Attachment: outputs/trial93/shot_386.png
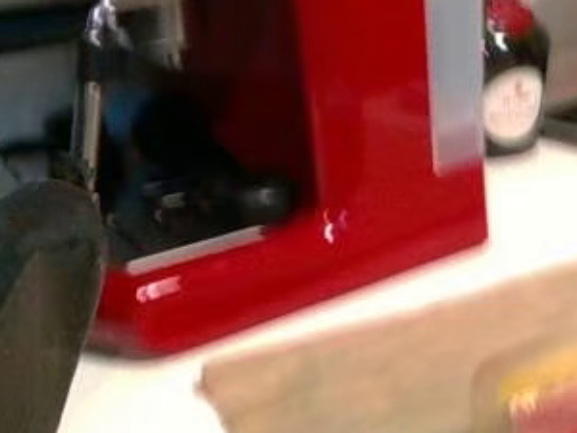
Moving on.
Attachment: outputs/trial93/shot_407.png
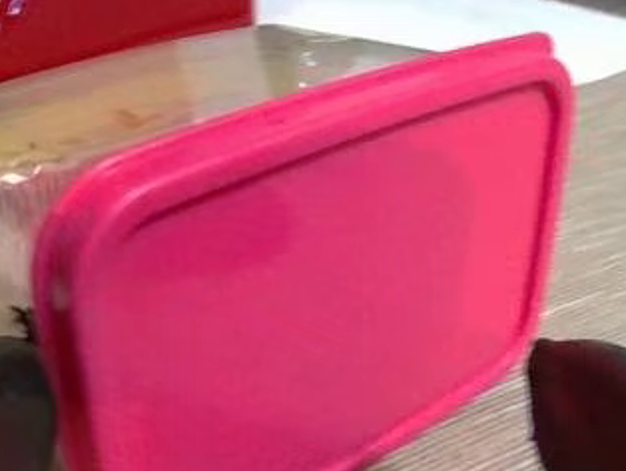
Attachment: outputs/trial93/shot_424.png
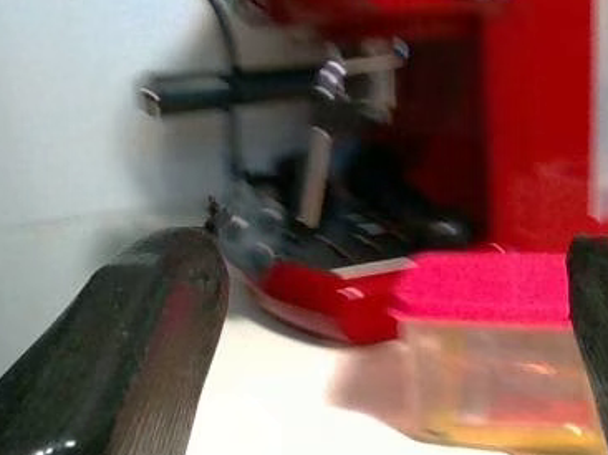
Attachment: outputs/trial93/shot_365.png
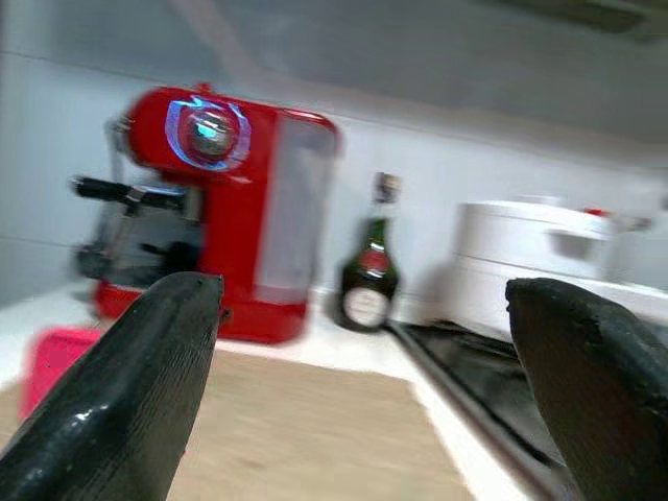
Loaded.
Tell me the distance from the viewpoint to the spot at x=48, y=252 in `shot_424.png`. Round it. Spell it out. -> Fifty-eight centimetres
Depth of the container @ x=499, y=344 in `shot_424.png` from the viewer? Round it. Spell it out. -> Twenty-seven centimetres
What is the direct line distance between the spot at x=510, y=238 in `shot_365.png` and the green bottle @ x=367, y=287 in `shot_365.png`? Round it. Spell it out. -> Twenty-one centimetres
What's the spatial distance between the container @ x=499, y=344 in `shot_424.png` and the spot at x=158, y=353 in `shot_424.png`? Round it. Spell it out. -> Twenty-three centimetres
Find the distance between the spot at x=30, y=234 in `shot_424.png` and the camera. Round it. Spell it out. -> Fifty-seven centimetres
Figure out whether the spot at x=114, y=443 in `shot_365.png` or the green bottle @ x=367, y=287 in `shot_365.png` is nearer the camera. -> The spot at x=114, y=443 in `shot_365.png`
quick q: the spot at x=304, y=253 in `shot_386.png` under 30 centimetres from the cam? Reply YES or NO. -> NO
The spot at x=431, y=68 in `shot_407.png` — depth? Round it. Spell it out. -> Twelve centimetres
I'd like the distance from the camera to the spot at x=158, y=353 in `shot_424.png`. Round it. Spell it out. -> Seven centimetres
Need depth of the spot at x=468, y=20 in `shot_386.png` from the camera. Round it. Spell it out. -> Forty-one centimetres
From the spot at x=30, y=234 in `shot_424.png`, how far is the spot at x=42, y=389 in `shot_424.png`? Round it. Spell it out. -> Fifty-four centimetres
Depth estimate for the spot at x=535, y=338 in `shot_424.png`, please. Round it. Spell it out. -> Twenty-seven centimetres
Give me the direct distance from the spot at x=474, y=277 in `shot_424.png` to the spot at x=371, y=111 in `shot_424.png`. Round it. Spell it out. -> Nineteen centimetres
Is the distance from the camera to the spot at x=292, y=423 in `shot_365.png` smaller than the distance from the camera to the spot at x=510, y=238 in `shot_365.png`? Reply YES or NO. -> YES
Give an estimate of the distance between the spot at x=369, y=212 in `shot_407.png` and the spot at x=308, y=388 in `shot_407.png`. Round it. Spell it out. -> Three centimetres
